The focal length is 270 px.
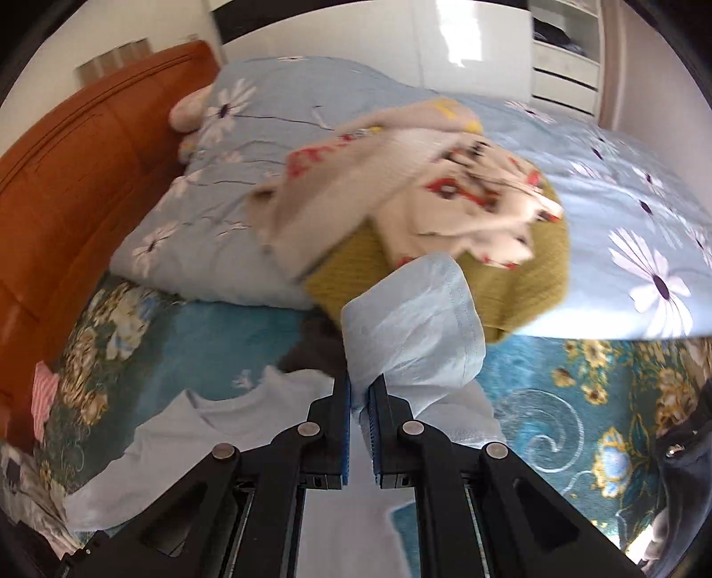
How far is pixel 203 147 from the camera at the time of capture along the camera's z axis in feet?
2.010

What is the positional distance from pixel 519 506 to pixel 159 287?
22.83 inches

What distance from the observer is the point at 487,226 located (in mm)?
209

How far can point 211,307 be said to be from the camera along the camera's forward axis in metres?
0.410

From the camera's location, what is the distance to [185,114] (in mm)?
643

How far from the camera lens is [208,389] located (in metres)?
0.330

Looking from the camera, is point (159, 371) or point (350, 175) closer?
point (350, 175)

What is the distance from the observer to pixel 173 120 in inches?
26.20

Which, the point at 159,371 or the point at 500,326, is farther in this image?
the point at 159,371

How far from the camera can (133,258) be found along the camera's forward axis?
436 millimetres

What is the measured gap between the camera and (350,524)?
0.211 meters

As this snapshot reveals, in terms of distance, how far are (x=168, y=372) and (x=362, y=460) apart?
326 mm

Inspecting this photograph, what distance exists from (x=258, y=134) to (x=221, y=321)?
50.3 cm

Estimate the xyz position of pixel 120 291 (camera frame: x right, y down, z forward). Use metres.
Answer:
(-0.585, -0.037, 0.498)

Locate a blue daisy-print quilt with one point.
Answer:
[623, 177]

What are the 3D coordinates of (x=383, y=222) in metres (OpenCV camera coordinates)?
(0.026, -0.076, 0.240)

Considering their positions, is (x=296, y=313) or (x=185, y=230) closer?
(x=296, y=313)

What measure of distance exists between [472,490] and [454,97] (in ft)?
3.804

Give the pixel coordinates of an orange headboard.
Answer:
(66, 169)
